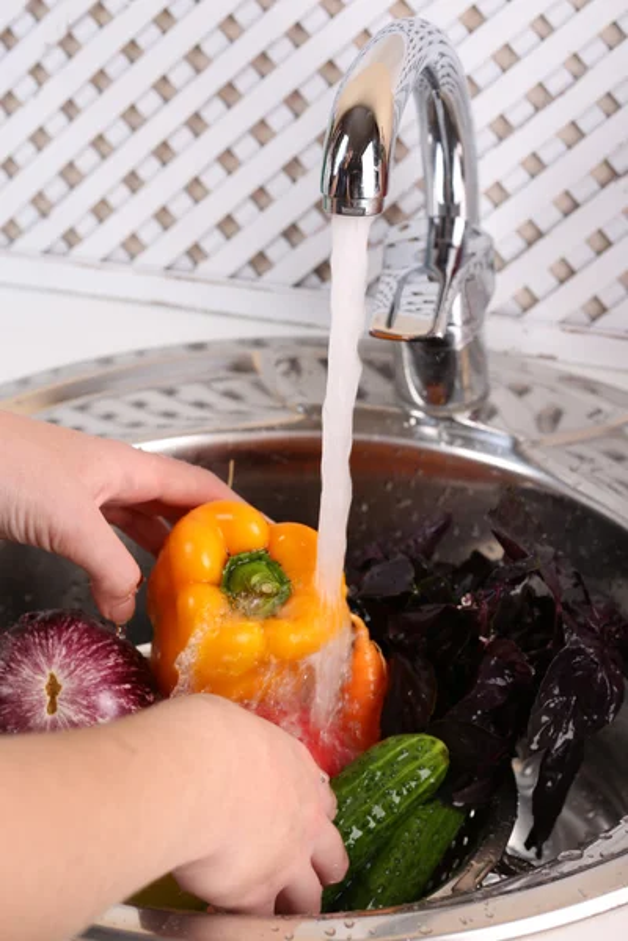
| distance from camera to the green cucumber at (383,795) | 80.4cm. |
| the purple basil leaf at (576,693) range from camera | 83.3cm. |
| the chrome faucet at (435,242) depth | 96.1cm. |
